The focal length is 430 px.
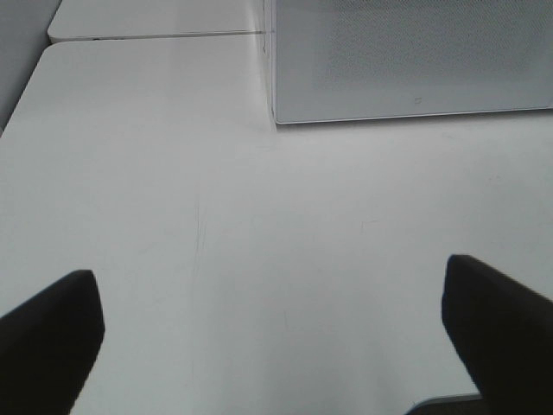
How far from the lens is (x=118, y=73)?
0.619m

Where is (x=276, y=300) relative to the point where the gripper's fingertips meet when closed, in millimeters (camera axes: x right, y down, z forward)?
(2, 72, 277)

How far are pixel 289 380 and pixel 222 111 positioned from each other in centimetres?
34.6

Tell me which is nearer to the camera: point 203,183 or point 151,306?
point 151,306

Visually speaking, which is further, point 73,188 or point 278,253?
point 73,188

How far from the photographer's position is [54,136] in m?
0.538

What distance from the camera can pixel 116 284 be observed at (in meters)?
0.409

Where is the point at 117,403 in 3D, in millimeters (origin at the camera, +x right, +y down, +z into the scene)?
(-126, 171, 344)

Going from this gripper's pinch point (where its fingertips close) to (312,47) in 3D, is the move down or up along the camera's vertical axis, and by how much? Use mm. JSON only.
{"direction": "up", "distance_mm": 178}

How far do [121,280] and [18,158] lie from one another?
0.738 feet

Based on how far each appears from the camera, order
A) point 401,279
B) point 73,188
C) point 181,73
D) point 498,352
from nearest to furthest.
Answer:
point 498,352 → point 401,279 → point 73,188 → point 181,73

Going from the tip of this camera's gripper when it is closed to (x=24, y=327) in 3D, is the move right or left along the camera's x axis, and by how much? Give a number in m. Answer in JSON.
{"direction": "left", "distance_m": 0.051}

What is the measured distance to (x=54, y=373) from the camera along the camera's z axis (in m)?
0.098

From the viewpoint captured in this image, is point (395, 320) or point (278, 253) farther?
point (278, 253)

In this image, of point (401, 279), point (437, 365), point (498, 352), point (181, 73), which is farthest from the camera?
point (181, 73)

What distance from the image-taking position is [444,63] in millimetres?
476

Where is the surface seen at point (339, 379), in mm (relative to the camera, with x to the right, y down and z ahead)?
(53, 157, 354)

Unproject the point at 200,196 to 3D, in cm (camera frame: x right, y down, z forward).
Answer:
(-8.3, 0.9, 47.6)

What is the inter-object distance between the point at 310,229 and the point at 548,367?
367mm

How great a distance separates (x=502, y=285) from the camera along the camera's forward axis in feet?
0.323

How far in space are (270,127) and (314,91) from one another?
8.4 cm

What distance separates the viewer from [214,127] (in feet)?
1.795

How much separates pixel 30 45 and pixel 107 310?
44.7 centimetres

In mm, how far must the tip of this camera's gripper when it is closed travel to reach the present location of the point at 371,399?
273

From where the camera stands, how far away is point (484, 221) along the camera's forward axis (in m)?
0.450

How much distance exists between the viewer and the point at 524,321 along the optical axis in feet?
0.287

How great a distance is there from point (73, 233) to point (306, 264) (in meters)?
0.244
